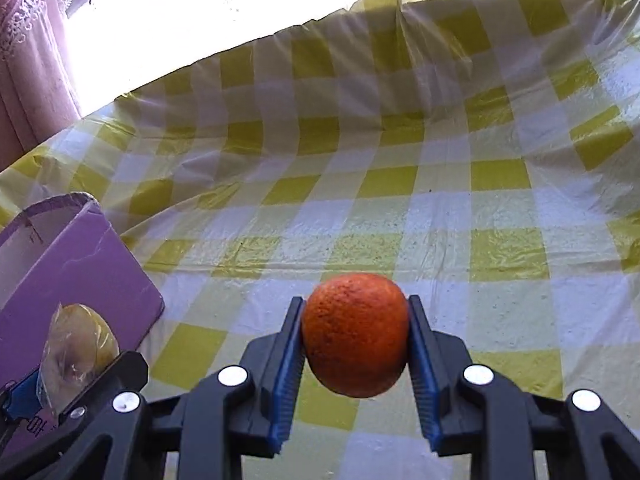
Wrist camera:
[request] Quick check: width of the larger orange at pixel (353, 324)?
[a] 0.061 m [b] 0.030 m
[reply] [b]
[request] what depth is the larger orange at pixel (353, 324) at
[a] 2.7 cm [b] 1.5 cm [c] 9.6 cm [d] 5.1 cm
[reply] [c]
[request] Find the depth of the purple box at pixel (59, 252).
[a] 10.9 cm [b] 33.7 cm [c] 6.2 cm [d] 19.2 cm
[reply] [d]
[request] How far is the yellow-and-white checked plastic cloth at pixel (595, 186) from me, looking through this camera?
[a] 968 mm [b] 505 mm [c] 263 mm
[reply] [c]
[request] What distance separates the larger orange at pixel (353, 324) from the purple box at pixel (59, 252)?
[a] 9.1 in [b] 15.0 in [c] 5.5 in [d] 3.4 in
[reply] [a]
